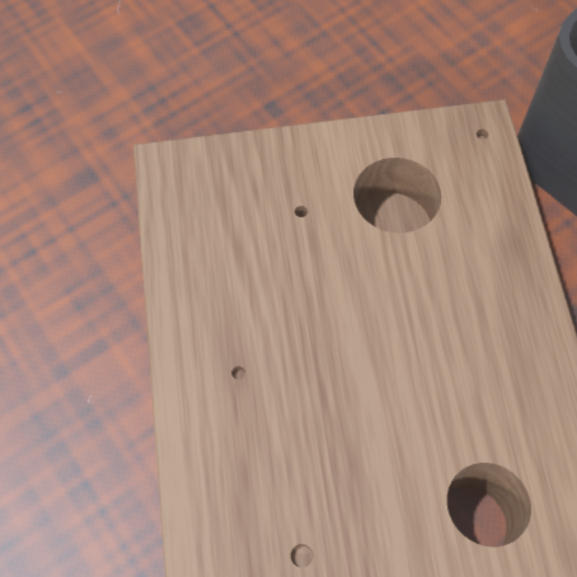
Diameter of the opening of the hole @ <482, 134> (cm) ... 0.4
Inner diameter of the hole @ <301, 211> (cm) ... 0.4
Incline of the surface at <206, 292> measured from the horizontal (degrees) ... 0
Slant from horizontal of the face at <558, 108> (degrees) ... 90
